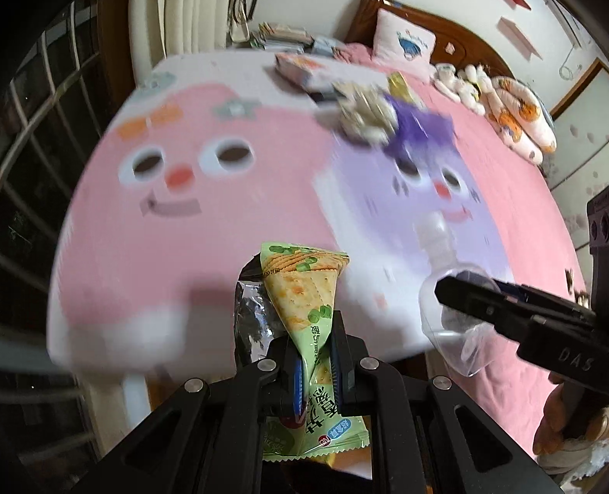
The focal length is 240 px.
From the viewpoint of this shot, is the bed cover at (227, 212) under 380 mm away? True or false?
true
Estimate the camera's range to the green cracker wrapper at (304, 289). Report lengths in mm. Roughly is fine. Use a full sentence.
The green cracker wrapper at (304, 289) sits 103 mm from the camera.
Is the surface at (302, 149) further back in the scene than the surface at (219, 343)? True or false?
true
